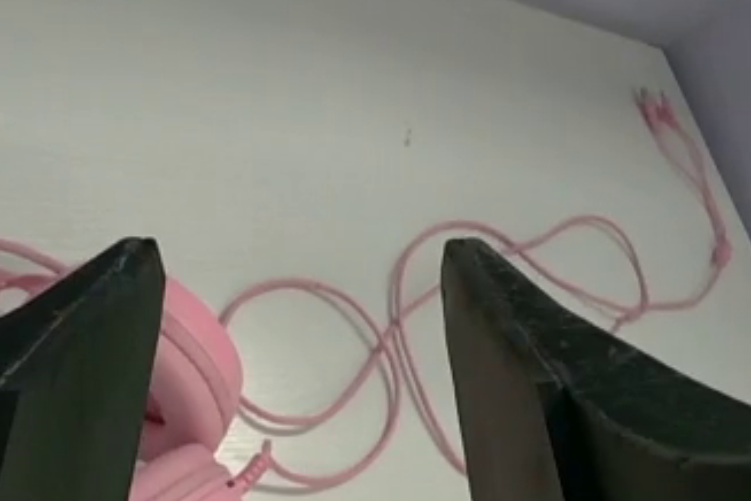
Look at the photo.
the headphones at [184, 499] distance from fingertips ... 22.7 centimetres
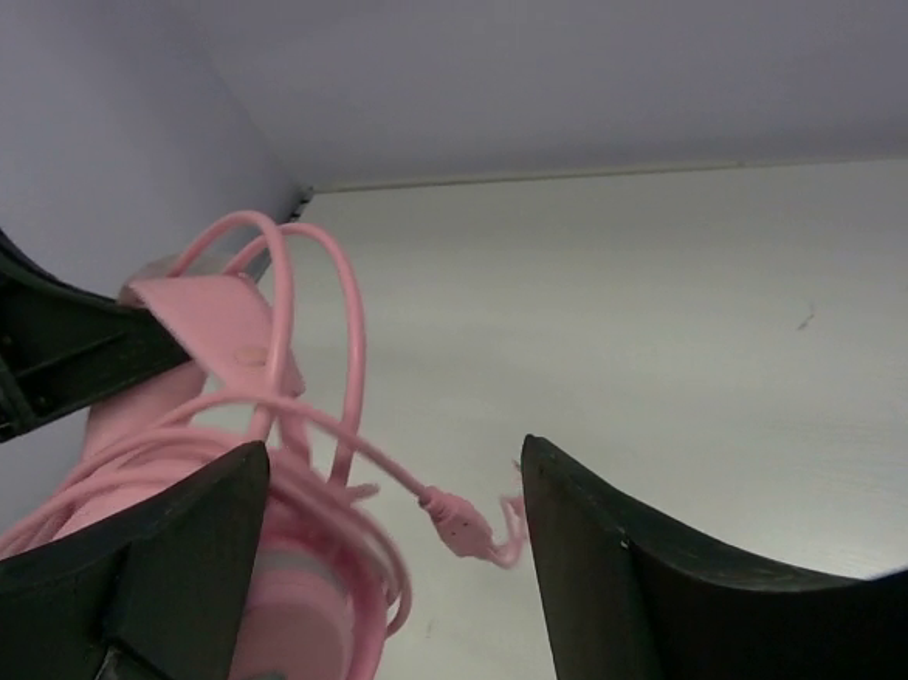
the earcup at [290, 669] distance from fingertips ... 5.8 centimetres
